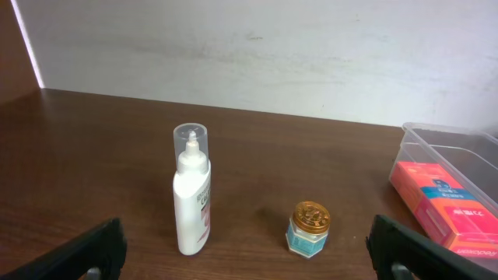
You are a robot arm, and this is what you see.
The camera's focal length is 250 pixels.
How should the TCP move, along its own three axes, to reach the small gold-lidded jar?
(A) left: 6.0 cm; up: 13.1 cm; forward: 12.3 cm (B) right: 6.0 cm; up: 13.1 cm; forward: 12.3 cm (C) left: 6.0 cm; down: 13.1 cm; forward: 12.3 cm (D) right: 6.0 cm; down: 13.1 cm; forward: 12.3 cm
D
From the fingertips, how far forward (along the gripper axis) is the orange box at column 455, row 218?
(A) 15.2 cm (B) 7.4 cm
A
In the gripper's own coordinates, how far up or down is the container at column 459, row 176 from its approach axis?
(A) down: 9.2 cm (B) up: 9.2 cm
A
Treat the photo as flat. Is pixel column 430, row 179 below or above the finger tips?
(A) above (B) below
A
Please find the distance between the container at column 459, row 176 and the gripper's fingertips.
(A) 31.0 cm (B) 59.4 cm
A
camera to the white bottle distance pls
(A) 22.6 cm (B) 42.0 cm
A
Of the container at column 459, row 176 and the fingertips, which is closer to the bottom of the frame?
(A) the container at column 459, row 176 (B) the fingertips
B
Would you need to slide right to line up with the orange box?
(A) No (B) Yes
B
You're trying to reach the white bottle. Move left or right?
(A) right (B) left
B
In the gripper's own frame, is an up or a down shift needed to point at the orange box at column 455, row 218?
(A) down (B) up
A
